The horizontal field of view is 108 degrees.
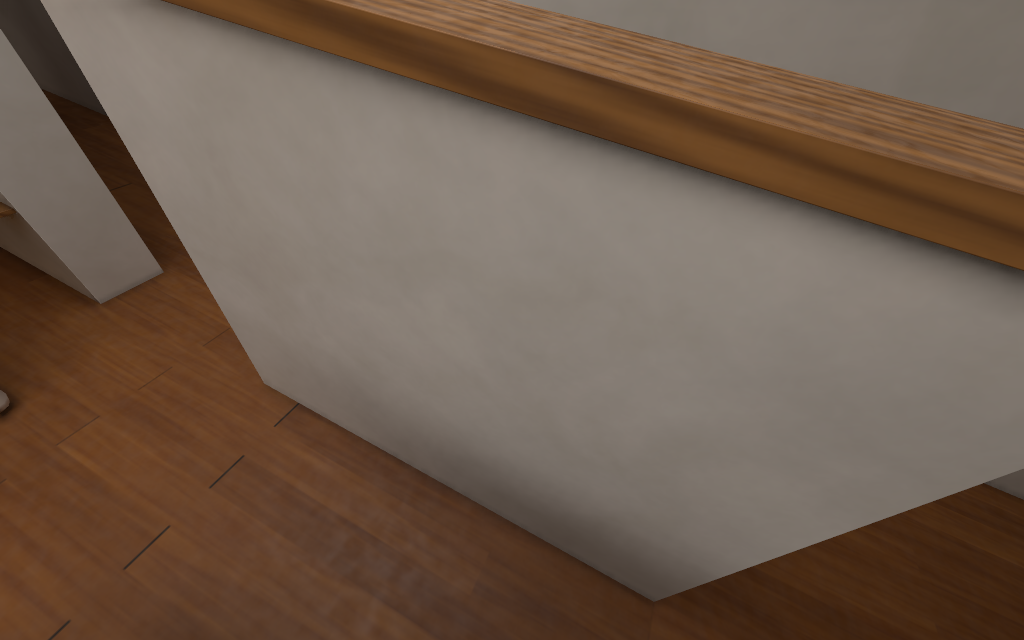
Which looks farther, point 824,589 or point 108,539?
point 824,589

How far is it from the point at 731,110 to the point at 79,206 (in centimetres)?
247.9

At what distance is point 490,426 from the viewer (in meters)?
1.029

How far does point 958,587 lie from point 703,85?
2.324 meters

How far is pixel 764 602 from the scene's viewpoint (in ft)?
4.481

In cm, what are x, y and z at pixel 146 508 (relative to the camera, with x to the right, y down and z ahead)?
(-126.7, 65.3, 129.5)

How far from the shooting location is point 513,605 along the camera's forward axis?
4.115 ft

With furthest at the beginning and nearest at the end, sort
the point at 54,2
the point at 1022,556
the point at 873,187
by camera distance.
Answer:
the point at 1022,556, the point at 54,2, the point at 873,187

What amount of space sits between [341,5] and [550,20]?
0.331 m

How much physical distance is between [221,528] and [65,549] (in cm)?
43.3

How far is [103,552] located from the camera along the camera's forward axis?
1.198 metres

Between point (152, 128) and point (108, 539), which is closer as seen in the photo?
point (152, 128)

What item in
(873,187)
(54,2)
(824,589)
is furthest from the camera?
(824,589)

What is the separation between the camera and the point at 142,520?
1.270 meters

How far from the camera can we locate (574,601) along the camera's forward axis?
1286 mm

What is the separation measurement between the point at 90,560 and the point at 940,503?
3.386m

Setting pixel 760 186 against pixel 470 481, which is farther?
pixel 470 481

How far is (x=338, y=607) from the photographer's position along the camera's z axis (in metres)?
1.187

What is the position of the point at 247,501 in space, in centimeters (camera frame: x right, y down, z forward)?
(-95.8, 65.7, 135.3)

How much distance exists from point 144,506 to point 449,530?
3.468ft

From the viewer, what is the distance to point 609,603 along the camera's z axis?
129.6cm

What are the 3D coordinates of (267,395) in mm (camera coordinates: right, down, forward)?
(-1075, 332, 1642)

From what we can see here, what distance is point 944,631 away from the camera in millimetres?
1384
